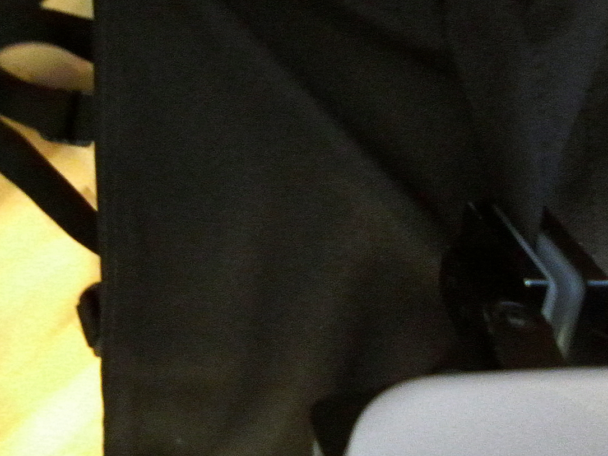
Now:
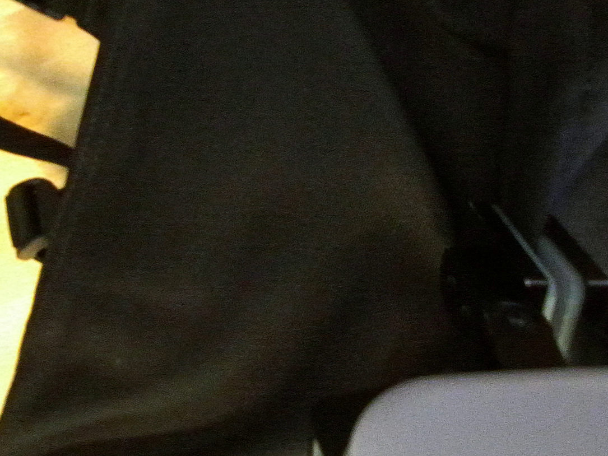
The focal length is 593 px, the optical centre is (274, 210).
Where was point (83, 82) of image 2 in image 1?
hidden
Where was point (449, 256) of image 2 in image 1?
on the gripper
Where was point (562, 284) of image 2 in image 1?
on the gripper
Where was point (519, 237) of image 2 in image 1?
on the gripper
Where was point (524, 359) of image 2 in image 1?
on the gripper
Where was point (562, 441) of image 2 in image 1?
on the gripper
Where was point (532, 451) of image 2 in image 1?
on the gripper
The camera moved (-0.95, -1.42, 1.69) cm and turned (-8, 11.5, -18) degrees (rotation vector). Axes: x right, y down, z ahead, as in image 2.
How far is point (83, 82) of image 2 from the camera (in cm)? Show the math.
In image 1: hidden, so can't triangulate
Depth ~ 31.5 cm
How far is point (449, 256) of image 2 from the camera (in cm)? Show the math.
In image 1: it moves with the camera, so can't triangulate
Depth ~ 14.8 cm
